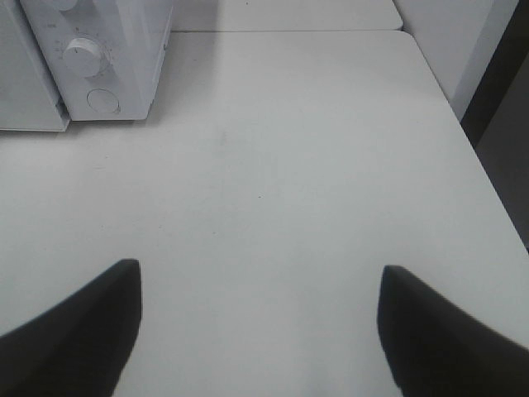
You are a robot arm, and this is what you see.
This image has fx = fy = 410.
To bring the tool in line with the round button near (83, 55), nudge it left.
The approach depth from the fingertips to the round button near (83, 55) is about 13.4 inches.
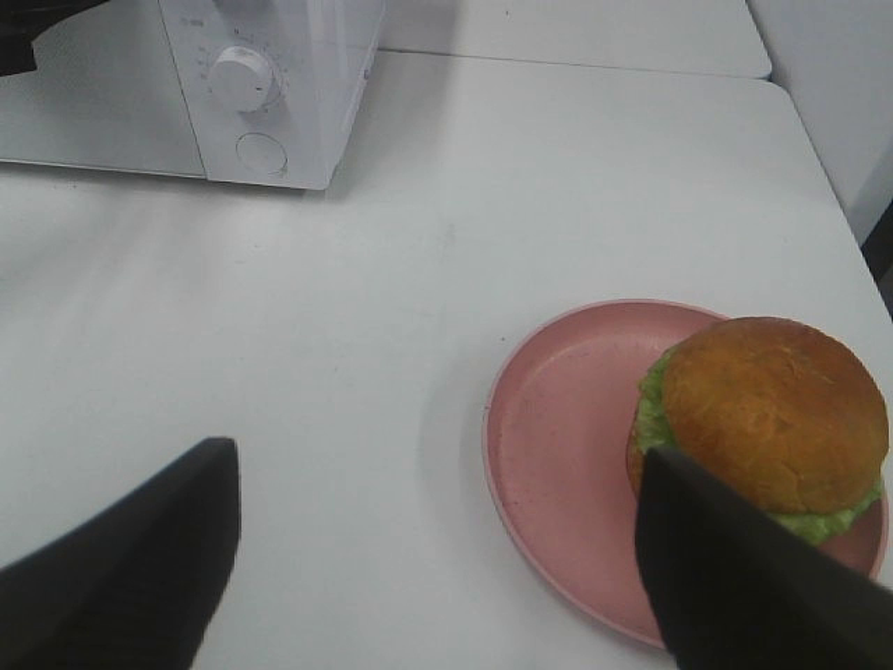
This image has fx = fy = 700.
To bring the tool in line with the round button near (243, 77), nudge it left.
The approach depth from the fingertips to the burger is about 6.5 inches.
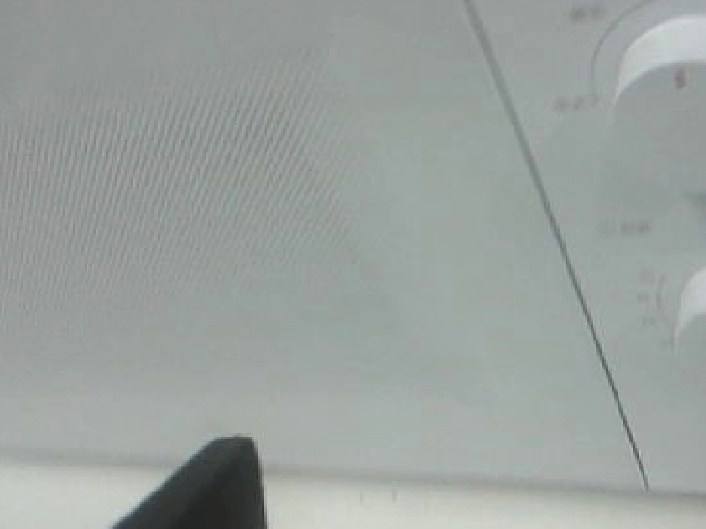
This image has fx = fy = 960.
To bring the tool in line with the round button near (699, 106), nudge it right.
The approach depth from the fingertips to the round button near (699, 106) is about 3.5 inches.
